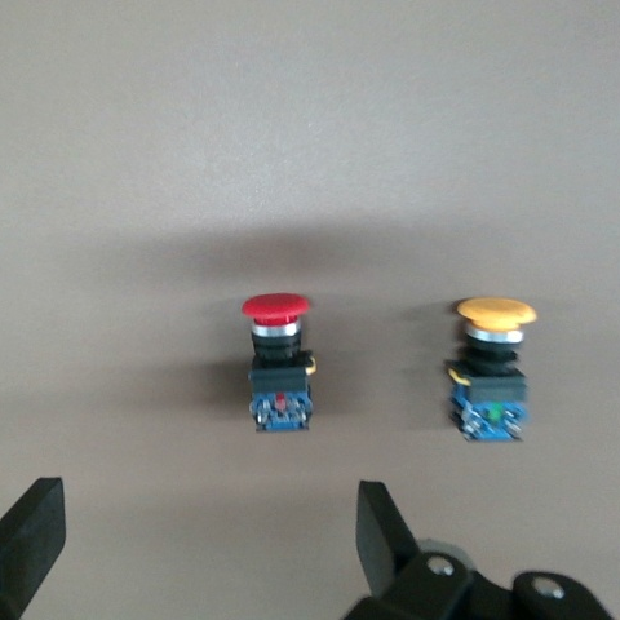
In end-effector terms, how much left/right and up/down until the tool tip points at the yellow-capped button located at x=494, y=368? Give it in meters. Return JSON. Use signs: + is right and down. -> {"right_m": 0.151, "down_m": -0.014}
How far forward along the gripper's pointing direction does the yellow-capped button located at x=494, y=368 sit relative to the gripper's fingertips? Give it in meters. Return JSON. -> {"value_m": 0.120}
